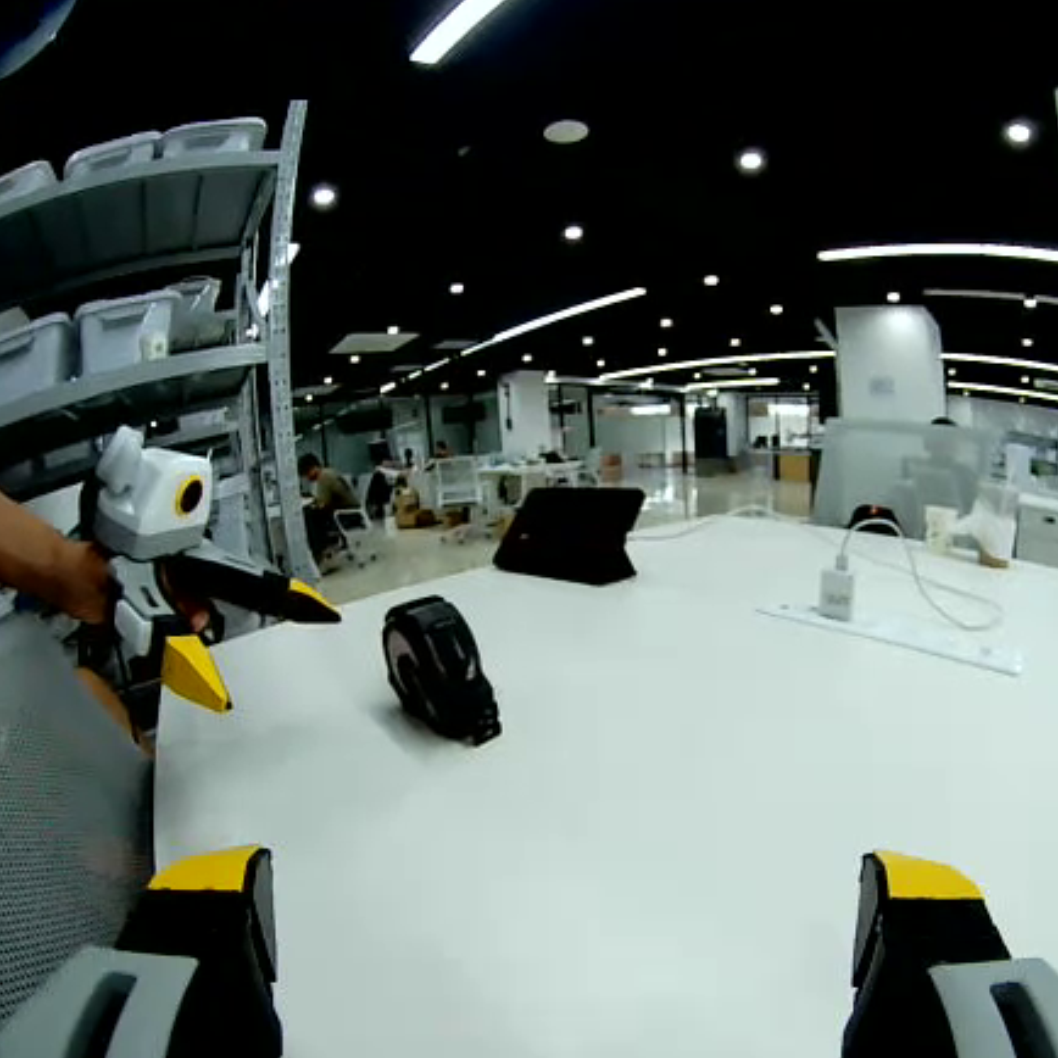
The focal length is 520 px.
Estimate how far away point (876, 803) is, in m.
0.231
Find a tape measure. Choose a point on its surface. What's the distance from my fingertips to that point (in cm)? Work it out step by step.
Where the fingertips would meet: pixel (582, 841), depth ≈ 12.5 cm
Tape measure: pixel (440, 666), depth ≈ 32.4 cm
Ahead = object depth − fingertip depth = 32.4 − 12.5 = 19.9 cm
Right of the fingertips ≈ -8.6 cm
Down from the fingertips ≈ -2.2 cm
Straight-line distance = √(ahead² + right² + down²) = √(19.9² + (-8.6)² + (-2.2)²) = 21.8 cm
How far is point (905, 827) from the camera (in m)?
0.208
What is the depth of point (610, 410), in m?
5.061
